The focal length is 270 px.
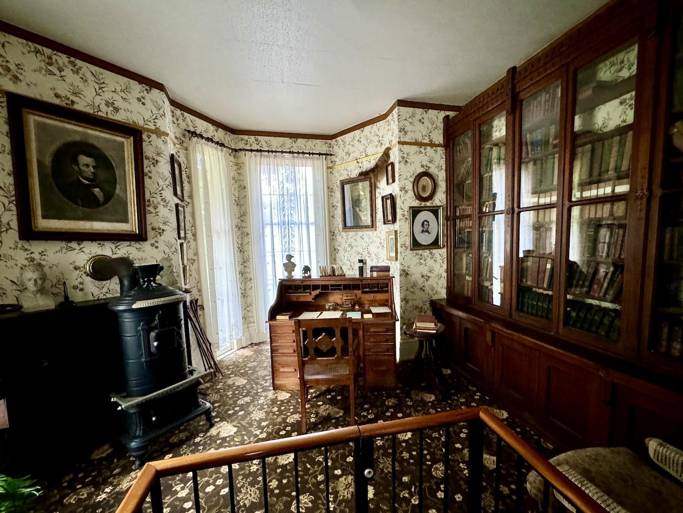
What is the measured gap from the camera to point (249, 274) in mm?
3903

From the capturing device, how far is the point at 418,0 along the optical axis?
68.0 inches

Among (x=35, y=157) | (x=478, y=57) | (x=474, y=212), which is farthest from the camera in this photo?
(x=474, y=212)

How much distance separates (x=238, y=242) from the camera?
3806 mm

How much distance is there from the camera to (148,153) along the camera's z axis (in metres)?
2.50

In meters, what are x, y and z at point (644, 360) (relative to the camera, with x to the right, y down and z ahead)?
(1.75, 0.61, 1.57)

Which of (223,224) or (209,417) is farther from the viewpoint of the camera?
(223,224)

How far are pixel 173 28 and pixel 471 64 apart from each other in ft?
8.08

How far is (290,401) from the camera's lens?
8.60 feet

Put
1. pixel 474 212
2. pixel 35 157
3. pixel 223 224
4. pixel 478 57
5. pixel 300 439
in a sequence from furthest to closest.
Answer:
pixel 223 224 > pixel 474 212 > pixel 478 57 > pixel 35 157 > pixel 300 439

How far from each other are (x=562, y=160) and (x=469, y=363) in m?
2.04

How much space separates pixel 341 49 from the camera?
2.16 meters

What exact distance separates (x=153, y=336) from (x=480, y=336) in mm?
2908

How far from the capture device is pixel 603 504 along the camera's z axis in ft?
3.67

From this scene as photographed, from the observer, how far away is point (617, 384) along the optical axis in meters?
1.58

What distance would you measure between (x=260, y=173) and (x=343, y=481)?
359cm

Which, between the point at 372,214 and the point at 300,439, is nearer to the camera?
the point at 300,439

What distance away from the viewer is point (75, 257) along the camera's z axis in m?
2.08

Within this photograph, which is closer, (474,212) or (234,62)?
(234,62)

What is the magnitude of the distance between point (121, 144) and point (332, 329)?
2.70 metres

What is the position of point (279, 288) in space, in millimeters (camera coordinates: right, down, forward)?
(-735, 377, 3076)

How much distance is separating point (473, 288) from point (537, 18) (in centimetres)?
227

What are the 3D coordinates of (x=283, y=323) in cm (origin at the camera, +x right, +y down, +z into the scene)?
(-60, 69, 272)
